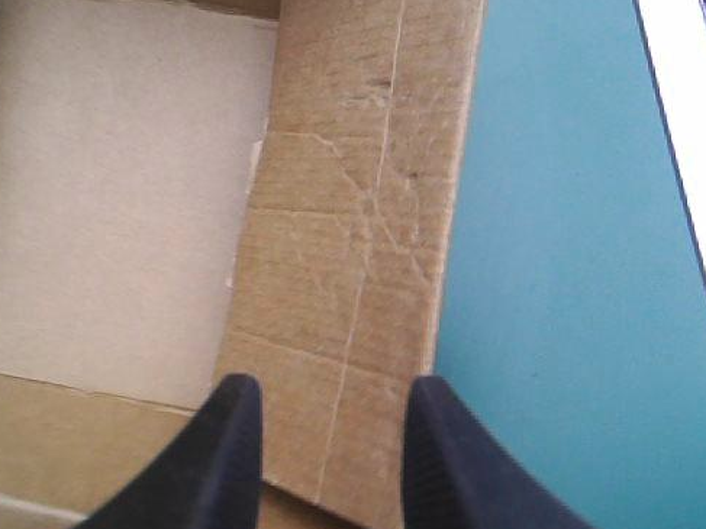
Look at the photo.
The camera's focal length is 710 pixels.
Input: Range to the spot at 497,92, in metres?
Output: 0.32 metres
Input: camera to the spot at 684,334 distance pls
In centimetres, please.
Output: 31 centimetres
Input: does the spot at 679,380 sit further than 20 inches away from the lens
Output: Nope
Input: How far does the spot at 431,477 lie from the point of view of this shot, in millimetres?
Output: 98 millimetres
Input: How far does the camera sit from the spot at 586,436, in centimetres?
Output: 31 centimetres
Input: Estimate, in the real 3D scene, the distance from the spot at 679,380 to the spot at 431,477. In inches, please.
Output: 10 inches
